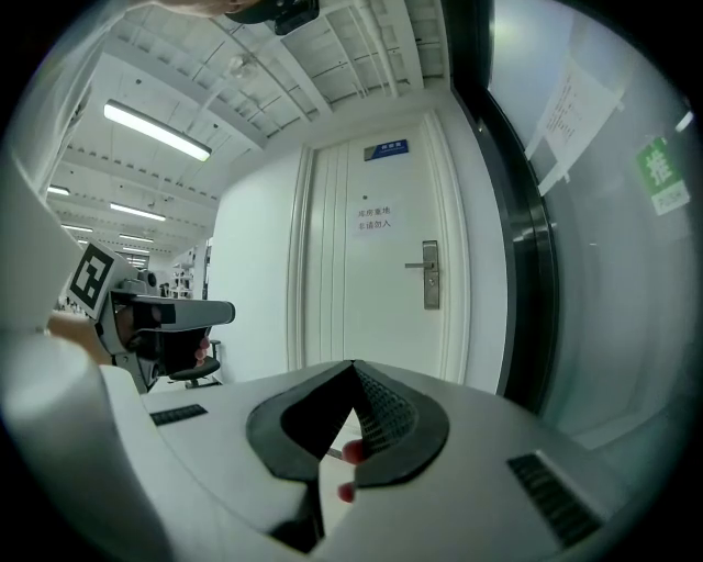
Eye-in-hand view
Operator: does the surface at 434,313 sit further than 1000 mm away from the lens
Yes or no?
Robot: No
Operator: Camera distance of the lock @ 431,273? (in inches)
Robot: 30 in
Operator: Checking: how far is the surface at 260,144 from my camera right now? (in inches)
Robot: 55 in
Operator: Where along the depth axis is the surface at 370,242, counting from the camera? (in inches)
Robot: 35 in
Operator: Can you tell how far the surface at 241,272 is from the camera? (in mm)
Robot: 1318 mm
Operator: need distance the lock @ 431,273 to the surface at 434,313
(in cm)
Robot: 19 cm
